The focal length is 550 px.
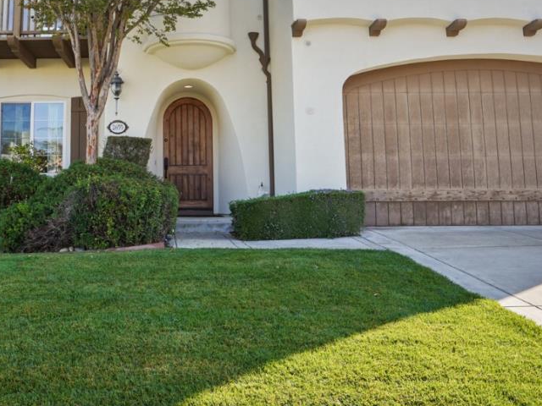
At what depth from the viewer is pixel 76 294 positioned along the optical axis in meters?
3.82

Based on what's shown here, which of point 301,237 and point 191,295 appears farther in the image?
point 301,237

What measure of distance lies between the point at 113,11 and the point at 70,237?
3677 mm

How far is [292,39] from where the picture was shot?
835 centimetres

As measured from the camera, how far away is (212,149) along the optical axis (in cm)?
1113

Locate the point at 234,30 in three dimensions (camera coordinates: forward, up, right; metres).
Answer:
(9.93, 3.19, -0.69)

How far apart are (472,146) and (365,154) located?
1631mm

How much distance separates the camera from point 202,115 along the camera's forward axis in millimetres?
11115

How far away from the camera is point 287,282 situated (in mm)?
4425

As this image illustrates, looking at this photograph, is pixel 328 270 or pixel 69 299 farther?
pixel 328 270

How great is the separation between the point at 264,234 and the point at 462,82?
4.32 meters

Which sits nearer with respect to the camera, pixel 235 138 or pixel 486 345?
pixel 486 345

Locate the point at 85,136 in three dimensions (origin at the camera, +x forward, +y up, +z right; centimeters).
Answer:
(990, 125, -354)

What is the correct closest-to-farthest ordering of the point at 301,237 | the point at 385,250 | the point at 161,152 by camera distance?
the point at 385,250 < the point at 301,237 < the point at 161,152

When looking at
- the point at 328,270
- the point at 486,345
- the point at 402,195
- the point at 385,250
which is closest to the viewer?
the point at 486,345

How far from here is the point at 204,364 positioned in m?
2.83

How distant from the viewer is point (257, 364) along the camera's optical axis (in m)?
2.88

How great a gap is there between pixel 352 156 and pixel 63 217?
467 centimetres

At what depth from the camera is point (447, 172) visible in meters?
9.15

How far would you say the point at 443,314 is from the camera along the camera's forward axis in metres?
3.98

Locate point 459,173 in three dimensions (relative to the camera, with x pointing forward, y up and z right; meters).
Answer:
(9.17, 0.51, 2.72)

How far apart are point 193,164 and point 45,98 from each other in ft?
10.7

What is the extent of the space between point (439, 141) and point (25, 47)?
716 cm
